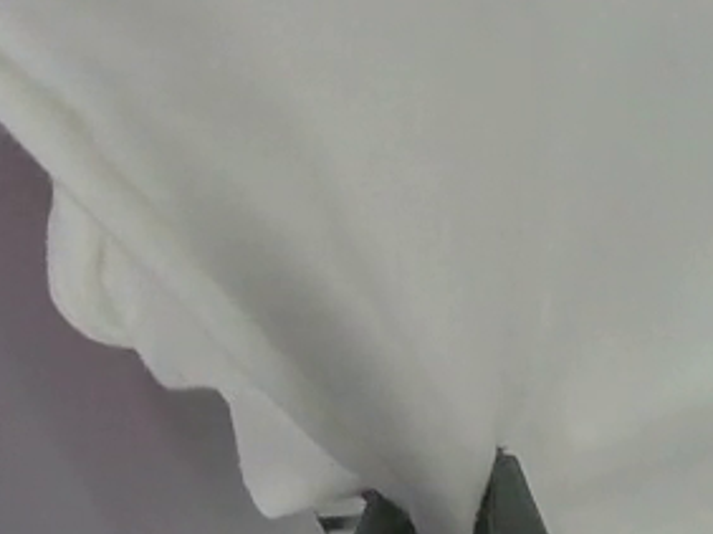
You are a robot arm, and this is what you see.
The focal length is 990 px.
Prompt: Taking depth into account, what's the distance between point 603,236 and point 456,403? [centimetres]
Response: 5.7cm

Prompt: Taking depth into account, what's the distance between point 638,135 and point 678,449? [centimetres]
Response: 6.2cm

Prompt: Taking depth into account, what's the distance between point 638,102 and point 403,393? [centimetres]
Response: 8.3cm

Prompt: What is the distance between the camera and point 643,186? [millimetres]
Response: 180mm

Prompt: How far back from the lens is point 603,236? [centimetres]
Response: 17.4cm

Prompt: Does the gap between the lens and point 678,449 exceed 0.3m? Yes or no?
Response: no

